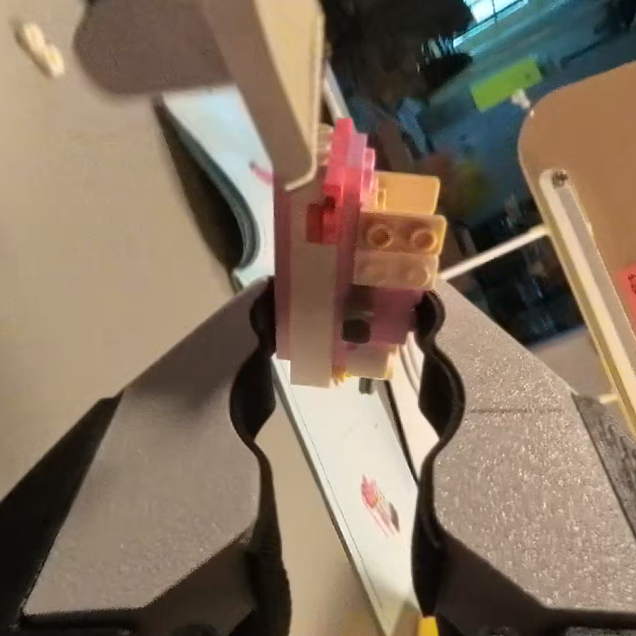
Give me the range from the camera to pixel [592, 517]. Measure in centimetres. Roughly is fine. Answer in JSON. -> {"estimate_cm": 7}
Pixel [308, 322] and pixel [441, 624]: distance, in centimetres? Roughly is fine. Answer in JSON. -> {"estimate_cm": 25}
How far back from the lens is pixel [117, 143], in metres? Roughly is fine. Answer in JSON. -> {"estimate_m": 0.25}
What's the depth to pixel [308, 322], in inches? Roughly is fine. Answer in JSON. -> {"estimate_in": 5}
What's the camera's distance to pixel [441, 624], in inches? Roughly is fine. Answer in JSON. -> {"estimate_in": 12}
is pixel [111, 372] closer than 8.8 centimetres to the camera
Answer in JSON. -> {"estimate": false}
